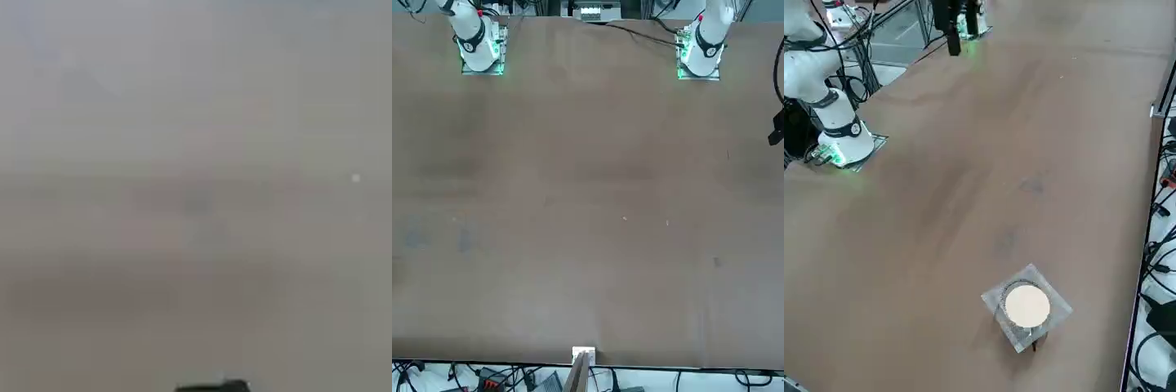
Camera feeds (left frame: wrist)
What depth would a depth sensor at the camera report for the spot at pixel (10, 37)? 0.567 m
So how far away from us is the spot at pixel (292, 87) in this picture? 0.605 m
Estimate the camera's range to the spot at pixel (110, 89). 0.586 m
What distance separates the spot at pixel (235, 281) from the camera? 0.633 m
